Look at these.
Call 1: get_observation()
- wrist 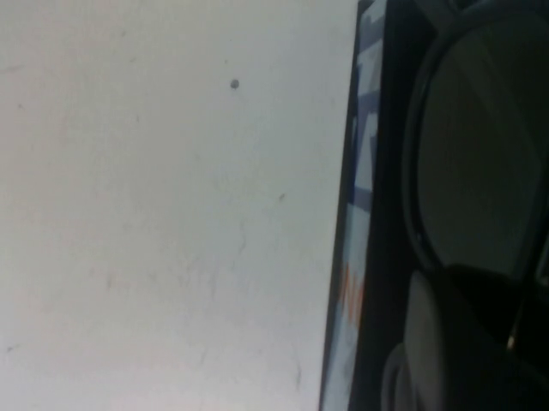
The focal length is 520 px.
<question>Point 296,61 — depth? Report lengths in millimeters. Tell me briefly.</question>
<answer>209 mm.</answer>
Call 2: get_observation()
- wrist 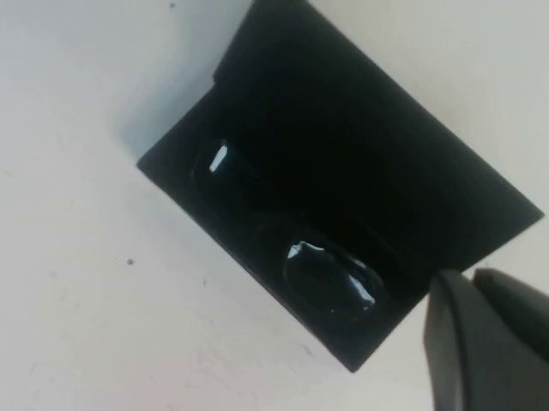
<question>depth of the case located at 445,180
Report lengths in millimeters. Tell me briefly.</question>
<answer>About 271 mm from the camera.</answer>
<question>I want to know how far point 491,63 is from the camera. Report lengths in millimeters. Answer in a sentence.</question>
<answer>It's roughly 323 mm from the lens.</answer>
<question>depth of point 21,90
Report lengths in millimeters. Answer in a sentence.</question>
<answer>It's about 338 mm away.</answer>
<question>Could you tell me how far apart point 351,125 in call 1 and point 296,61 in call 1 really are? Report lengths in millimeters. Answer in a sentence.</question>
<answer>It's about 34 mm.</answer>
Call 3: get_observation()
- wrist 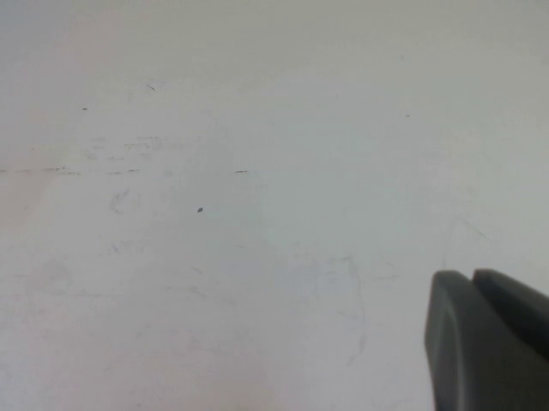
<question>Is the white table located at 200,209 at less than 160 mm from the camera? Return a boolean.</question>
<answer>False</answer>
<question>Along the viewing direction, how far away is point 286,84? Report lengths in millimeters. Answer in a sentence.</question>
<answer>It's 459 mm away.</answer>
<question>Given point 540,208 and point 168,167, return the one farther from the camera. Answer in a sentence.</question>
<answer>Point 168,167 is the more distant one.</answer>
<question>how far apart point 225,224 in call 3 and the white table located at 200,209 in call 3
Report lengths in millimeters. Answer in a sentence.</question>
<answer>My estimate is 25 mm.</answer>
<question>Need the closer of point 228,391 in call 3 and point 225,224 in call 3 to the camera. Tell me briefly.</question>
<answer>Point 228,391 in call 3.</answer>
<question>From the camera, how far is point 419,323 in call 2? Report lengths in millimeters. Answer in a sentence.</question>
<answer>It's 310 mm away.</answer>
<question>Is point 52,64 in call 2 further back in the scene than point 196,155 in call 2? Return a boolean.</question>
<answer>True</answer>
